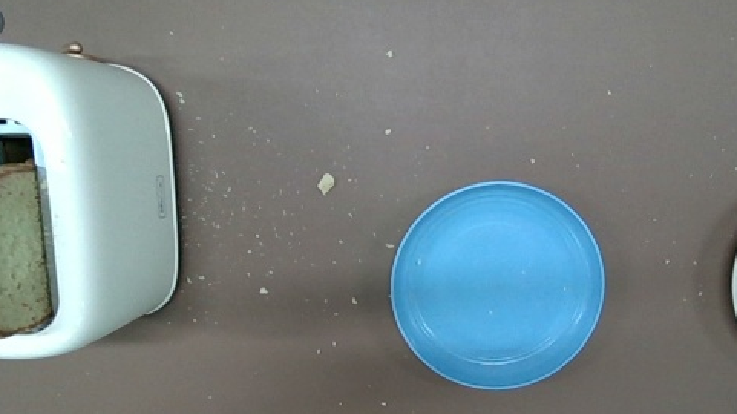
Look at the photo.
(1) Pushing the blue plate seen at (x=498, y=264) rightward: does that bring it nearer the image centre?
1) no
2) yes
Solution: 1)
(2) Where would you grab the blue plate seen at (x=498, y=264), its left or right side, to pull it out toward the nearest side edge of the image?
1) right
2) left
Solution: 1)
